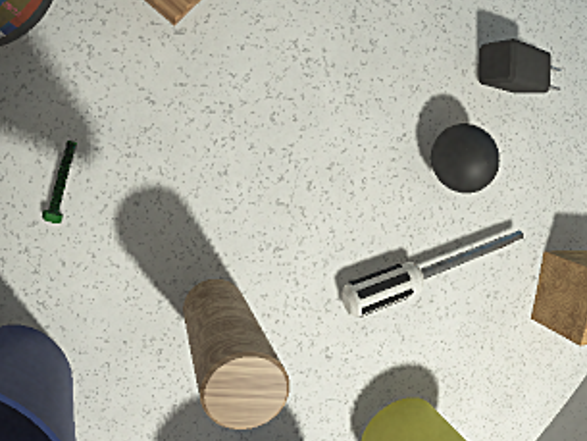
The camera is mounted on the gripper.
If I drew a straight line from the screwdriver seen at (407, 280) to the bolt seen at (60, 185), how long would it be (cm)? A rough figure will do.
About 19 centimetres
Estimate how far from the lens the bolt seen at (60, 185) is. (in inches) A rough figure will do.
About 8 inches
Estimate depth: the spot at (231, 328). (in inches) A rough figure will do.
About 7 inches
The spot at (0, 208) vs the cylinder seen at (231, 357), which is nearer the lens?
The cylinder seen at (231, 357)
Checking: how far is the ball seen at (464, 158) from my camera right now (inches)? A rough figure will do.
About 9 inches
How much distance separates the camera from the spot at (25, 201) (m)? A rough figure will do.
About 0.20 metres
